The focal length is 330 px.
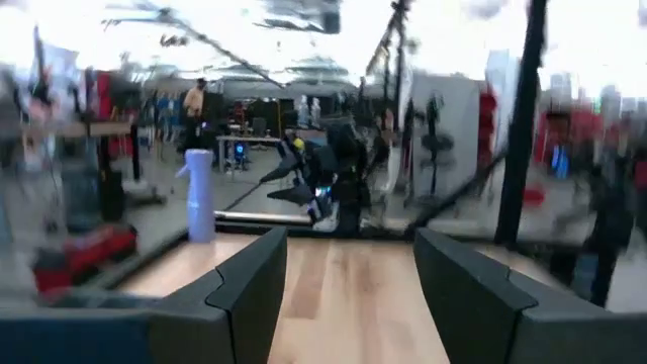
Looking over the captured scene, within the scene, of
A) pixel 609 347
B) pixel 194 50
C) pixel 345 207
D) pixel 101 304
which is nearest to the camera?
pixel 609 347

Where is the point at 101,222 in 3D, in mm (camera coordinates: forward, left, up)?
(2414, 1669, -287)

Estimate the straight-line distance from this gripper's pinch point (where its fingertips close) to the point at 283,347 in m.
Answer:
0.32

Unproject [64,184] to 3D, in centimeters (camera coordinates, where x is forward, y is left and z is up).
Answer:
(248.8, 201.1, -0.1)

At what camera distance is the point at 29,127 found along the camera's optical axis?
2437mm

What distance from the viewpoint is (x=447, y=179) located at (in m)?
2.88

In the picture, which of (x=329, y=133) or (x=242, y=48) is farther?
(x=242, y=48)

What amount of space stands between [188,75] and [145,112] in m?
0.60

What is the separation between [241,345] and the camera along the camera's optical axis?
6.4 cm

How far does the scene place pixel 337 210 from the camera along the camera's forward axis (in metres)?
0.75

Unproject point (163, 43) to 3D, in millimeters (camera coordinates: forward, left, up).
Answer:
(3340, 1673, 1443)

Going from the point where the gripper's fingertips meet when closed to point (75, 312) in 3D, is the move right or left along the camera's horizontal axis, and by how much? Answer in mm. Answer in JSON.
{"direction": "left", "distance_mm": 37}

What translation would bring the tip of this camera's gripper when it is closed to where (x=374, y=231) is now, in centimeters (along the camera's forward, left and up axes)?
(63.9, -10.1, -8.7)

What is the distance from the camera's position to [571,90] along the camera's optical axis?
2021 millimetres

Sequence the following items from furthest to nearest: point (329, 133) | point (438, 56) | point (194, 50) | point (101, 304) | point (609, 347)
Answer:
point (194, 50) > point (438, 56) > point (329, 133) > point (101, 304) > point (609, 347)

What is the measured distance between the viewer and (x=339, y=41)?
3325 mm

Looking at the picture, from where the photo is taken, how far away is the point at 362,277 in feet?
1.82

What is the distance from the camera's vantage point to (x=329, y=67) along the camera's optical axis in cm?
337.7

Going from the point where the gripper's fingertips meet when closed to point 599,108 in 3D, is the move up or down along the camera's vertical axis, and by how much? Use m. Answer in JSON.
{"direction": "up", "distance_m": 0.471}

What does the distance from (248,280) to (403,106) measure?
2904 mm

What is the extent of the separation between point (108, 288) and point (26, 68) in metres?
2.99

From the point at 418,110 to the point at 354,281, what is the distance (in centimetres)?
249.7

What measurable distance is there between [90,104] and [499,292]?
136.93 inches

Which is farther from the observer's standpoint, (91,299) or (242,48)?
(242,48)

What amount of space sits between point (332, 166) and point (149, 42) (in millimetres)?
3568

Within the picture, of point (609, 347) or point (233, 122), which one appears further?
point (233, 122)

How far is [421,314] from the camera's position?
1.489ft
